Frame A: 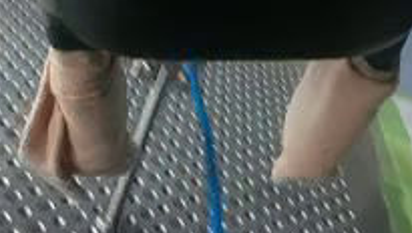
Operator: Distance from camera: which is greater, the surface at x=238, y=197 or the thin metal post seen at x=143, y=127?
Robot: Measured from the camera, the farther of the surface at x=238, y=197 and the thin metal post seen at x=143, y=127 is the surface at x=238, y=197.
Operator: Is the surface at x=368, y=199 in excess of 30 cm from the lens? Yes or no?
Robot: Yes.
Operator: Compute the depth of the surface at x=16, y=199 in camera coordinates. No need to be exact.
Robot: Looking through the camera, the surface at x=16, y=199 is about 36 cm away.
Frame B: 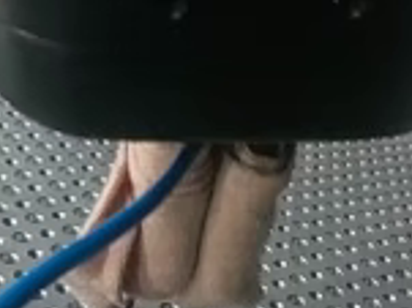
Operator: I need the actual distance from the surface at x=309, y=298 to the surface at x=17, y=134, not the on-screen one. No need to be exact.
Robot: Going straight from the surface at x=309, y=298 to the surface at x=17, y=134 covers 20 cm.
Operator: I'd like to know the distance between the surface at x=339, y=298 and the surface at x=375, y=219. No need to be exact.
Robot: In the real scene, the surface at x=339, y=298 and the surface at x=375, y=219 are separated by 11 cm, point to point.
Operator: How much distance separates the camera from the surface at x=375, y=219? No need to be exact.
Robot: Relative to the camera, the surface at x=375, y=219 sits at a depth of 53 cm.
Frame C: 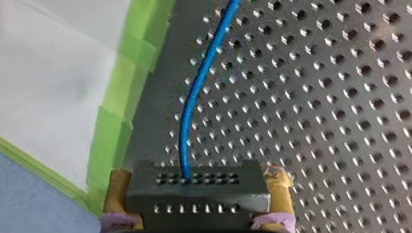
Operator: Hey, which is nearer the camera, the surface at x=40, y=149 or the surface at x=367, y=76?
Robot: Checking the surface at x=40, y=149 against the surface at x=367, y=76, the one with less depth is the surface at x=367, y=76.
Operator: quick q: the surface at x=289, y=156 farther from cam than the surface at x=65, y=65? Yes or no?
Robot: No.
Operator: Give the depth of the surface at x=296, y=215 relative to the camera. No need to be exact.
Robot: In this image, the depth of the surface at x=296, y=215 is roughly 37 cm.
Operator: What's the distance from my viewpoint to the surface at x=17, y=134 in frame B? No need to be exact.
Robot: The distance from the camera to the surface at x=17, y=134 in frame B is 50 cm.
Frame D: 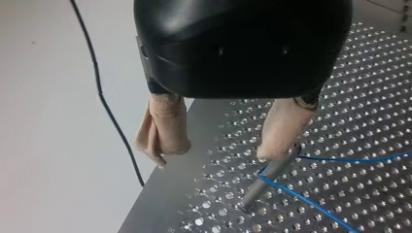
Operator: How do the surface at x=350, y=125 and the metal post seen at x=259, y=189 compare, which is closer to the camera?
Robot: Comparing the surface at x=350, y=125 with the metal post seen at x=259, y=189, the nearer to the camera is the metal post seen at x=259, y=189.
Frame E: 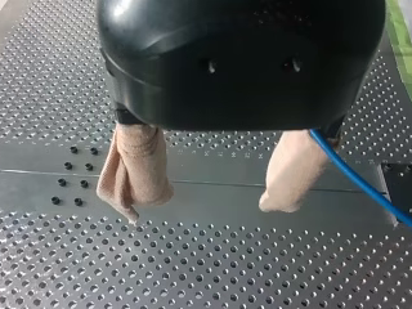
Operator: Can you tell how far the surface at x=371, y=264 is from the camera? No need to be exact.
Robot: From the lens, the surface at x=371, y=264 is about 47 cm away.
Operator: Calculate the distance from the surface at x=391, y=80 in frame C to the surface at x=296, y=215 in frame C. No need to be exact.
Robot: The segment joining the surface at x=391, y=80 in frame C and the surface at x=296, y=215 in frame C has a length of 15 cm.
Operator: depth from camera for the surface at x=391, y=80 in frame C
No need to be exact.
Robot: From where the picture was taken, the surface at x=391, y=80 in frame C is about 29 cm away.
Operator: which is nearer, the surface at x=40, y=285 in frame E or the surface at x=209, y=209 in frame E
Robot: Of the surface at x=40, y=285 in frame E and the surface at x=209, y=209 in frame E, the shallower in depth is the surface at x=40, y=285 in frame E.
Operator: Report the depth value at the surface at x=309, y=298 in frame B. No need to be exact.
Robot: The surface at x=309, y=298 in frame B is at a depth of 42 cm.
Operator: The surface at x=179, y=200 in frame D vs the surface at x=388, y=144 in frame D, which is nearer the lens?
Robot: Of the surface at x=179, y=200 in frame D and the surface at x=388, y=144 in frame D, the one in front from the camera's view is the surface at x=179, y=200 in frame D.
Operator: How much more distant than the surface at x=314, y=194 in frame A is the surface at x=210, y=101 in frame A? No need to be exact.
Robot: The front-to-back separation from the surface at x=314, y=194 in frame A back to the surface at x=210, y=101 in frame A is 7 cm.
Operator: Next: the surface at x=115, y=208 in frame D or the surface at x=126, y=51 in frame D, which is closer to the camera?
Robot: Between the surface at x=126, y=51 in frame D and the surface at x=115, y=208 in frame D, the nearer to the camera turns out to be the surface at x=115, y=208 in frame D.
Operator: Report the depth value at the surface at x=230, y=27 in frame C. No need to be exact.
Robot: The z-distance from the camera to the surface at x=230, y=27 in frame C is 33 cm.
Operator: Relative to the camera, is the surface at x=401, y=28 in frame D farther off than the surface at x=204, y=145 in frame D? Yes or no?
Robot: Yes.
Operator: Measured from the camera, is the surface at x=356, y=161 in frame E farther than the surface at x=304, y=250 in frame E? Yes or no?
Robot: Yes.
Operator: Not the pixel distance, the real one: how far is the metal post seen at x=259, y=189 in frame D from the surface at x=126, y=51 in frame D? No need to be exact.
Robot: A string stretched from the metal post seen at x=259, y=189 in frame D to the surface at x=126, y=51 in frame D would measure 28 cm.
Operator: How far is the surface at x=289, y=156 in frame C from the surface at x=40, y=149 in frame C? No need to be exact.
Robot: The distance of the surface at x=289, y=156 in frame C from the surface at x=40, y=149 in frame C is about 31 cm.
